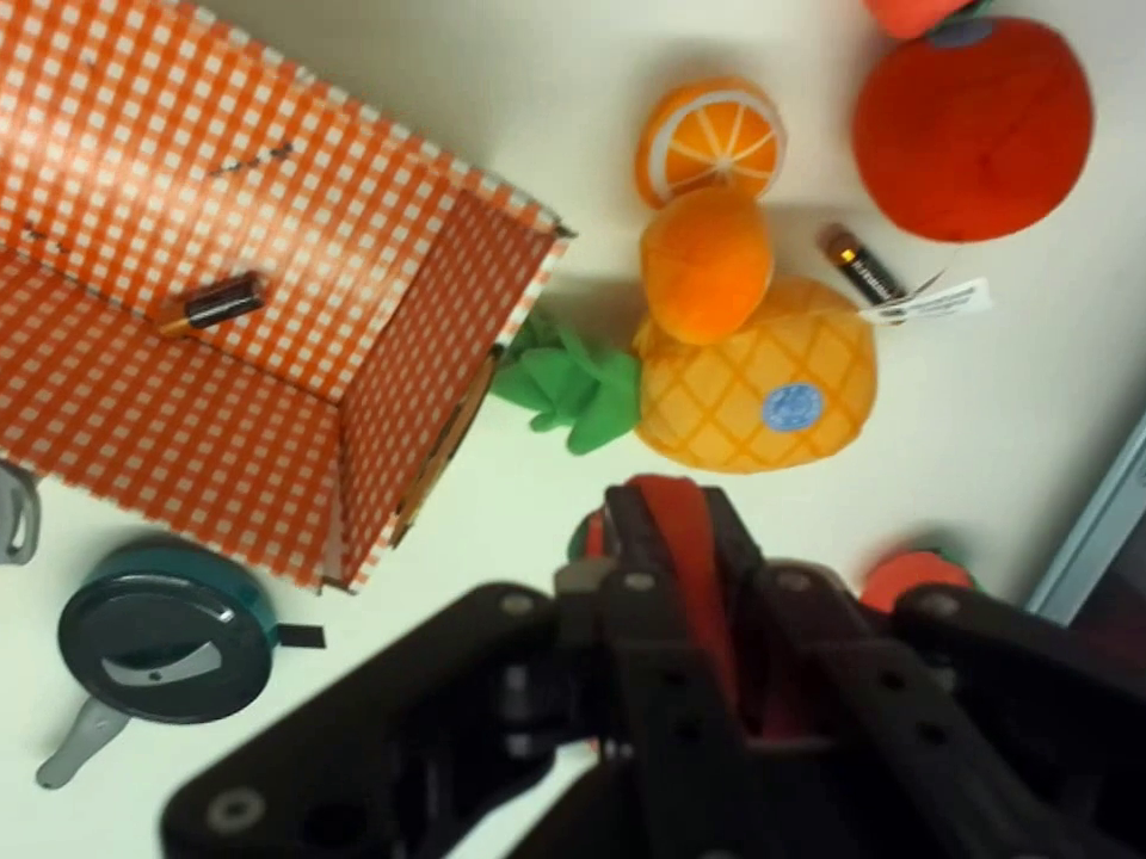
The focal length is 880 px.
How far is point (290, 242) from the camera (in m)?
0.38
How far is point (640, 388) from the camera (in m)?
0.37
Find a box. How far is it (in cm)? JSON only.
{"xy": [20, 162], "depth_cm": 36.5}
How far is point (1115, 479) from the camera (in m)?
0.43
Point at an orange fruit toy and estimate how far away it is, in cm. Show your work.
Position in the image: (715, 138)
Edge pixels: (639, 148), (783, 132)
Span in the image = sqrt((783 - 639)^2 + (148 - 132)^2) = 145 px
Physical span ≈ 5.3 cm
Distance from the camera = focal length * physical span / span in the image = 880 * 5.3 / 145 = 32.2 cm
